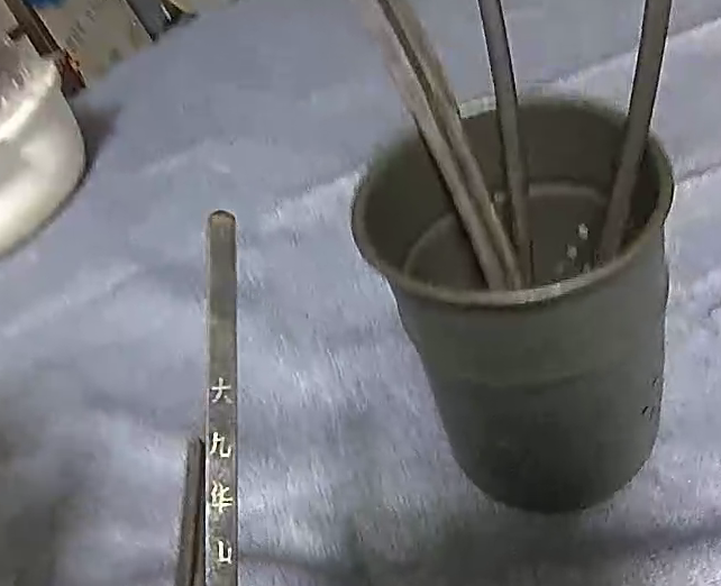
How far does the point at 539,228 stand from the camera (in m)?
0.198

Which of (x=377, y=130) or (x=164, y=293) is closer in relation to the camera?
(x=164, y=293)

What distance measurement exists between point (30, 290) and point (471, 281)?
0.324 m

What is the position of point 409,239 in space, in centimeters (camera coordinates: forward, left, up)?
(19.1, -1.4, 1.5)

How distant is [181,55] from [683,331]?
53.2 centimetres

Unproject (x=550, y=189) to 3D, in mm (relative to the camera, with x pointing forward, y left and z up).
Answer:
(195, -56, 31)

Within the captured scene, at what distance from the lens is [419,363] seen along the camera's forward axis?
0.265m

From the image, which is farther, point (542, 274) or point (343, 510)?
point (343, 510)

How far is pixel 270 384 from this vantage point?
283 millimetres

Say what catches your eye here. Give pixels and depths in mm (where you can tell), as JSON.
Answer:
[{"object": "grey cup", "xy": [528, 331], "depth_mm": 147}, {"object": "engraved metal chopstick", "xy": [221, 354]}]

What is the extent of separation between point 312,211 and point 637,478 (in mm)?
215

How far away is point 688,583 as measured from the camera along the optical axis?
175 mm

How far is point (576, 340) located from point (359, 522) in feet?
0.363

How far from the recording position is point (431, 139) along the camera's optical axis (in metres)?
0.187

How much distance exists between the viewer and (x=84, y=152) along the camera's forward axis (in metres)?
0.508

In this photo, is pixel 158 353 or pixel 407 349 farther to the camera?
pixel 158 353

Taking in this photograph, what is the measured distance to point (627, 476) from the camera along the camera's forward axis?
0.654ft

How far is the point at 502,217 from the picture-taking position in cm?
19.3
